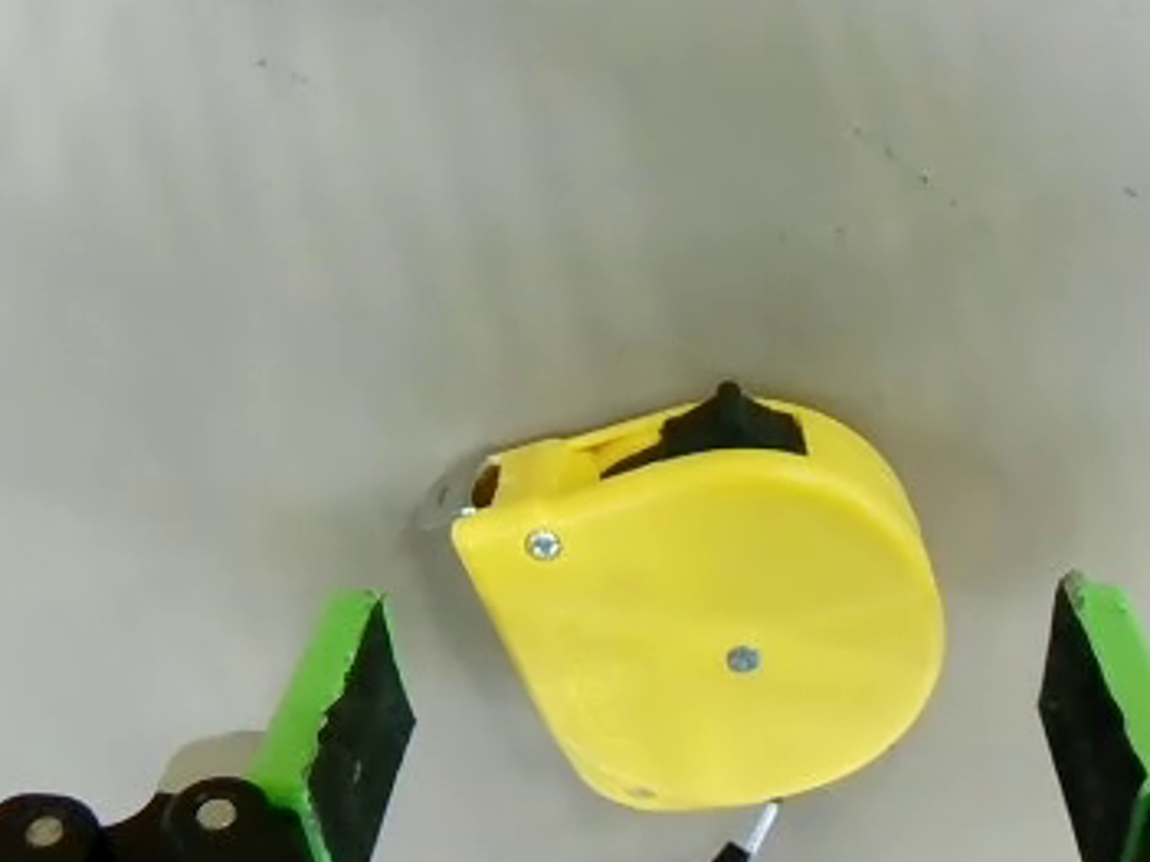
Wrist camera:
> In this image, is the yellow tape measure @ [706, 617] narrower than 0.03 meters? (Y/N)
N
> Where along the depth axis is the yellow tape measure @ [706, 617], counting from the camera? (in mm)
About 146 millimeters.
